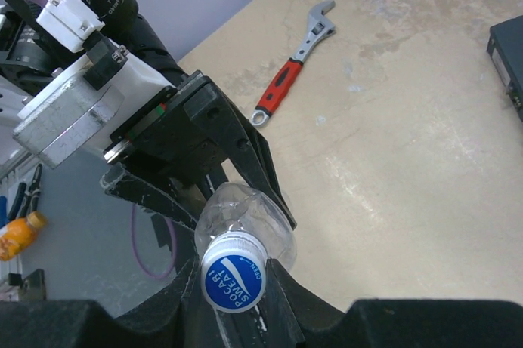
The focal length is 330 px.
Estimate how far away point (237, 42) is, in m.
0.660
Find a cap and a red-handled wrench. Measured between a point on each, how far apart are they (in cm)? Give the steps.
Cap: pixel (233, 262), depth ≈ 11.7 cm
Red-handled wrench: pixel (320, 26), depth ≈ 56.2 cm
Offset across the image ≈ 33.3 cm
Depth offset = 56.2 - 11.7 = 44.5 cm
Straight-line distance = √(offset across the image² + depth offset²) = √(33.3² + 44.5²) = 55.6 cm
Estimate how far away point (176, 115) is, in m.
0.195
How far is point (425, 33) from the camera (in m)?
0.481
